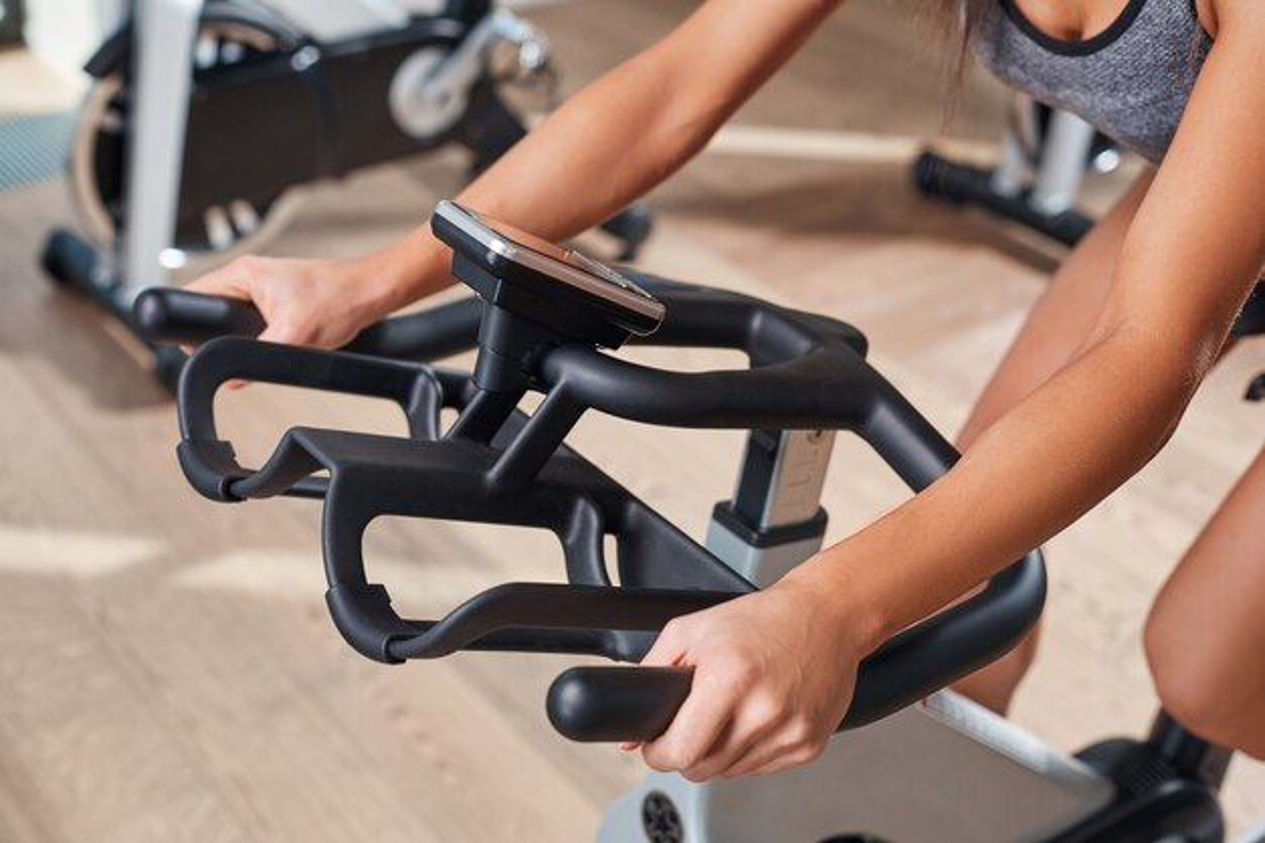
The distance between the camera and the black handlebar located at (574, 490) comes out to 1.43 metres.
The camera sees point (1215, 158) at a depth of 1.43 metres.
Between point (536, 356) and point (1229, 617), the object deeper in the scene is point (1229, 617).
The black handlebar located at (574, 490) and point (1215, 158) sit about 0.37 metres from each other.
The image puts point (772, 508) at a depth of 1.55 metres.
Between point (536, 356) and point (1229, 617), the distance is 0.67 metres.
